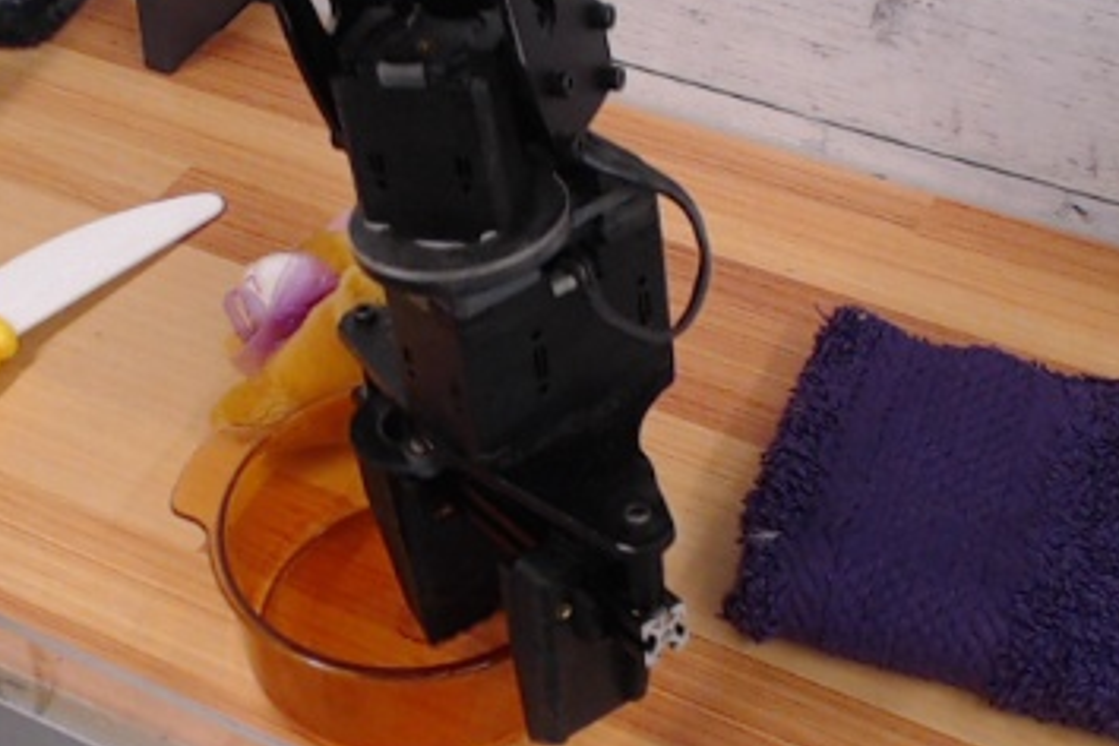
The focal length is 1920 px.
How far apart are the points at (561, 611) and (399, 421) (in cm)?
6.2
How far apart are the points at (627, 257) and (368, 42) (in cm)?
6.4
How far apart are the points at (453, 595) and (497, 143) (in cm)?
12.7
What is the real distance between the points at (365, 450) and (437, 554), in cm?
3.0
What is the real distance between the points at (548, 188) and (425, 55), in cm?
3.9
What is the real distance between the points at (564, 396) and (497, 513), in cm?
3.0
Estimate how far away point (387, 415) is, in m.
0.396
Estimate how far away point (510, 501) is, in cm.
37.5
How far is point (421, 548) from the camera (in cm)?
40.3
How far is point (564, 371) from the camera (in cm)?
35.6
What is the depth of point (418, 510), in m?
0.398
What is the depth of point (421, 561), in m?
0.405
